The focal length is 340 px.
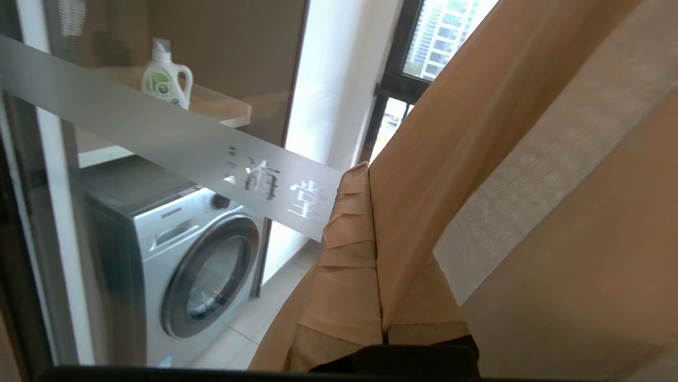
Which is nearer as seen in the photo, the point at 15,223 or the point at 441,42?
the point at 15,223

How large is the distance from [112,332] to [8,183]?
0.684m

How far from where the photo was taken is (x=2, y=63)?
44.7 centimetres

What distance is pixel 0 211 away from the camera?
0.507 metres

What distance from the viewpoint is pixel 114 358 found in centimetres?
104.0

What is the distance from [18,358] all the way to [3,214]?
37.6 centimetres

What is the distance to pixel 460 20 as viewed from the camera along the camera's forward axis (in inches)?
62.28

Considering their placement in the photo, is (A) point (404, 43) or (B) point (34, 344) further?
(A) point (404, 43)

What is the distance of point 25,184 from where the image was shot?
1.713 ft

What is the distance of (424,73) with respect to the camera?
5.607 ft

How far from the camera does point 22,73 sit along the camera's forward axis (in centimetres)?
45.3

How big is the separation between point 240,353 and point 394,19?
165.4 cm

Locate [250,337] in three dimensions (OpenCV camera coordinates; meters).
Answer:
(-0.420, 0.635, 1.540)

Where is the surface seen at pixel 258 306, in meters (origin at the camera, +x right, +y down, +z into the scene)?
(-0.422, 0.543, 1.692)

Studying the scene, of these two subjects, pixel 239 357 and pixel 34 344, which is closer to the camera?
pixel 34 344

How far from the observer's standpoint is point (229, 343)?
4.900 feet

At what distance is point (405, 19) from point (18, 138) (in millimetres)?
1562

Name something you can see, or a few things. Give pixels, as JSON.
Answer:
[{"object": "soap bottle", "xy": [167, 80]}]
